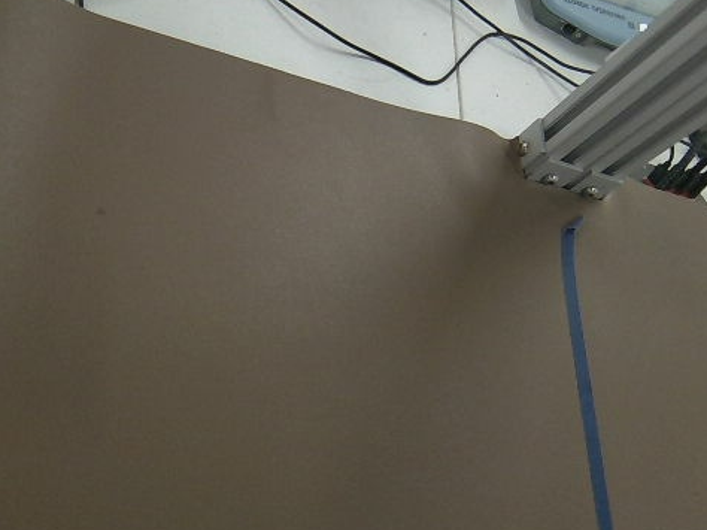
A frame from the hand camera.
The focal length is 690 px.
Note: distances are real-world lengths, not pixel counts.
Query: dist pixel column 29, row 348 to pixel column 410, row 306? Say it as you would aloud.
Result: nineteen centimetres
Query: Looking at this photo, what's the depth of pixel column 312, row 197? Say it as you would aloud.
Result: thirty-seven centimetres
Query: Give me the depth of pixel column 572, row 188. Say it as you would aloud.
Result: forty-six centimetres
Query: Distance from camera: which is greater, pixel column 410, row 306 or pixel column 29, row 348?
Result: pixel column 410, row 306
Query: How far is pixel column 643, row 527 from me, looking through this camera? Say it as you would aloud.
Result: thirty-eight centimetres
